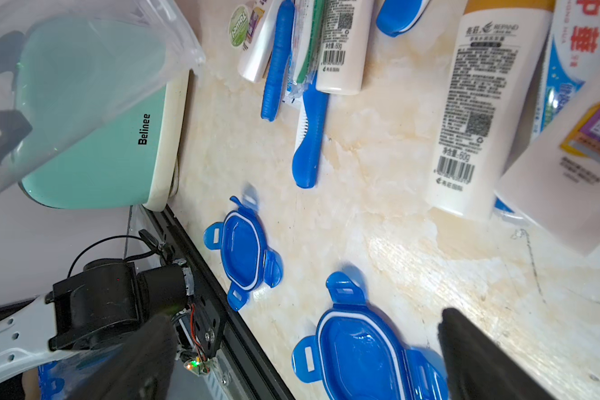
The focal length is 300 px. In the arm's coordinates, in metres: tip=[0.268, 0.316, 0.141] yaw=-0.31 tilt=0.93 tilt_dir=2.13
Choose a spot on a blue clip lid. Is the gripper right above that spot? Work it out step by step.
Blue clip lid: at (250, 260)
Spot straight below the gripper: (460, 259)
Error right in the picture: about -0.226 m
Error up in the picture: about -0.039 m
Picture right, in the arm's axes = (cos(yaw), sin(yaw)) = (cos(-0.31), sin(-0.31)) = (0.952, -0.305)
Picture up, in the arm's axes = (-sin(yaw), cos(yaw)) = (0.305, 0.952)
Move = error right * picture right + error up * picture up = -0.226 * (0.952, -0.305) + (-0.039) * (0.305, 0.952) = (-0.227, 0.032) m
Target = tip + move = (0.268, 0.316) + (-0.227, 0.032) = (0.041, 0.348) m
Distance to move = sqrt((-0.227)^2 + 0.032^2) = 0.229 m
Lined up (within 0.02 m)? 0.229 >= 0.02, so no
